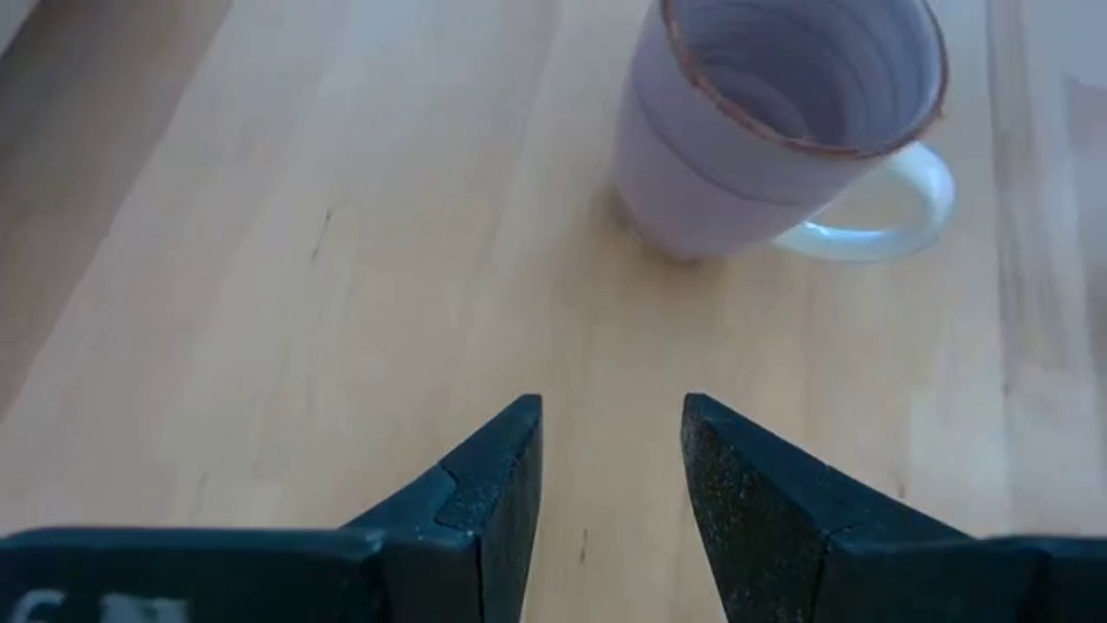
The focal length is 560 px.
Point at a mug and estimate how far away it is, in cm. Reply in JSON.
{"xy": [786, 92], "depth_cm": 20.7}
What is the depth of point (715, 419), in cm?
9.2
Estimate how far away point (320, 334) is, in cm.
20.9
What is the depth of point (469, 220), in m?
0.23
